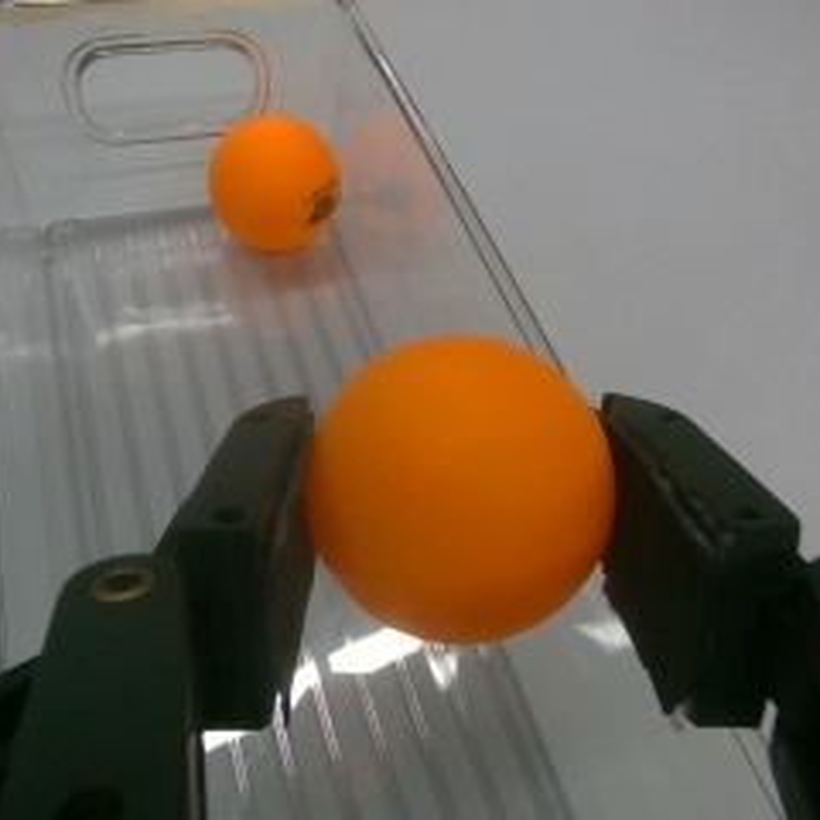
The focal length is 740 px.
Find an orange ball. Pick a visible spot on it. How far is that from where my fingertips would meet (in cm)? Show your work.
Where the fingertips would meet: at (446, 459), depth: about 11.4 cm
Orange ball: at (459, 466), depth: about 7.8 cm
Forward = object depth - fingertip depth = 7.8 - 11.4 = -3.6 cm
Right of the fingertips: about -0.2 cm
Down from the fingertips: about -0.2 cm
Straight-line distance = sqrt(forward^2 + right^2 + down^2) = sqrt((-3.6)^2 + (-0.2)^2 + (-0.2)^2) = 3.6 cm
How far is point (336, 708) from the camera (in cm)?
17.0
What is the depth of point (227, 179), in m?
0.215
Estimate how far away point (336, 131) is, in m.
0.226
